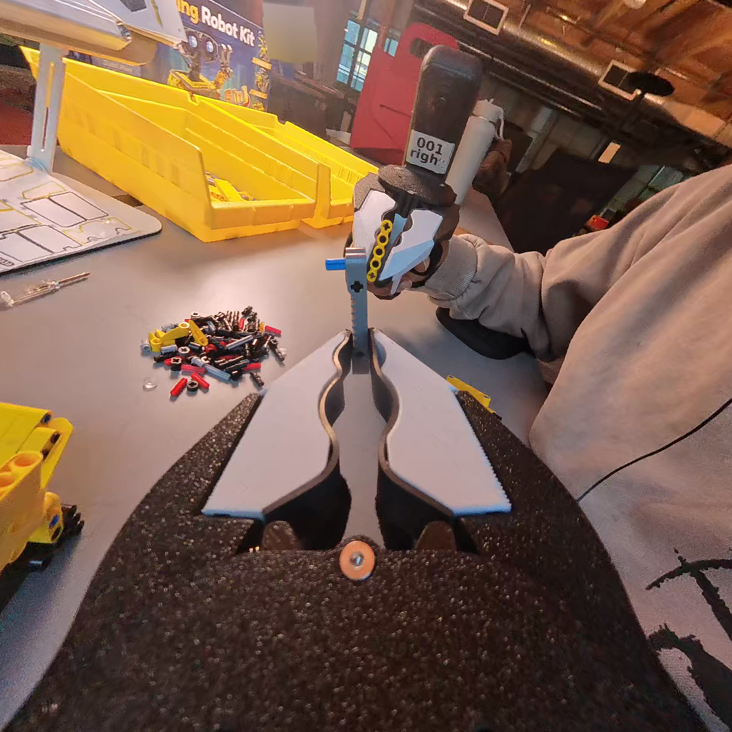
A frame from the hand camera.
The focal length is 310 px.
Distance (the spot at pixel (157, 282), the spot at pixel (548, 36)) (inches) = 280.2
the spot at pixel (548, 36) depth value (inches) = 180.8
farther of the spot at pixel (105, 469) and the spot at pixel (276, 422) = spot at pixel (105, 469)
closest between the spot at pixel (269, 363) and the spot at pixel (163, 390) = spot at pixel (163, 390)
Euclidean distance the spot at pixel (464, 25) to the spot at pixel (105, 469) (inches) = 283.7
